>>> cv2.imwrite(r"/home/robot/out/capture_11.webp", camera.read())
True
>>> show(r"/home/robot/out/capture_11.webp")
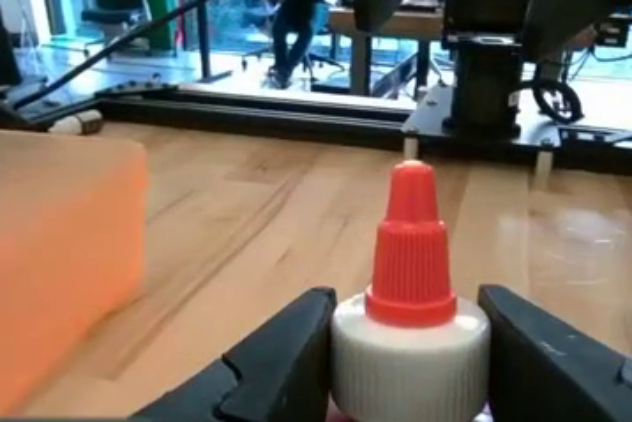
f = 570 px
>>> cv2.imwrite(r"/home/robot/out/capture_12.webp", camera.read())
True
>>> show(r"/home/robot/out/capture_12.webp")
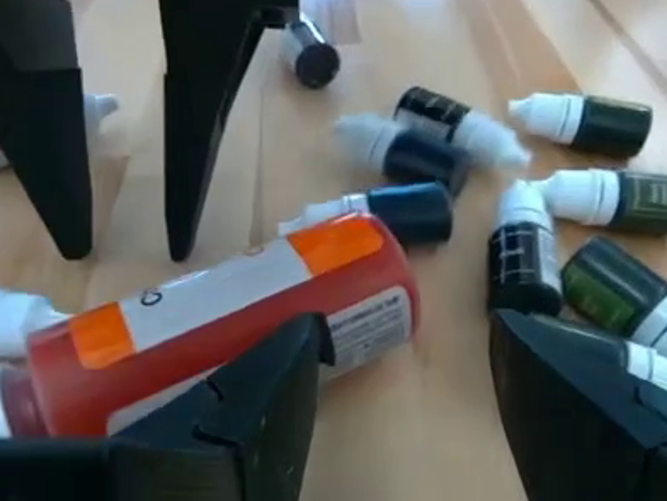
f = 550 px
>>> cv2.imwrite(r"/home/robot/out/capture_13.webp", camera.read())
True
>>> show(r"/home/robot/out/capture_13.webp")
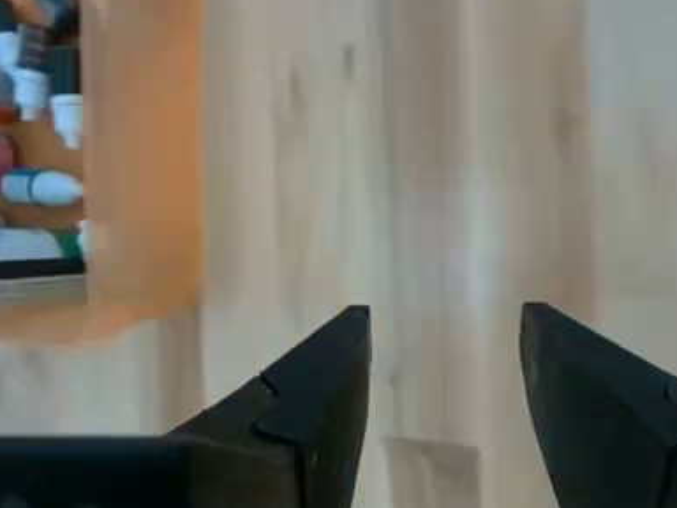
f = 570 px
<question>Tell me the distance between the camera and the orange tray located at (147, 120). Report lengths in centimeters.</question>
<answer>23.2</answer>
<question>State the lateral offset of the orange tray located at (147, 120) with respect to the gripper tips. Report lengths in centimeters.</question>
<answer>left 11.2</answer>
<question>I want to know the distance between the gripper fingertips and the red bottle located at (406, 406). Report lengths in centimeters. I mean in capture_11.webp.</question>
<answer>2.5</answer>
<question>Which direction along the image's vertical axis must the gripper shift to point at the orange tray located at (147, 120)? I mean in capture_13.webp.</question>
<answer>up</answer>
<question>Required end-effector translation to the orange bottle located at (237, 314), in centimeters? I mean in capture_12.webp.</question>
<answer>left 3.3, up 0.6, back 0.2</answer>
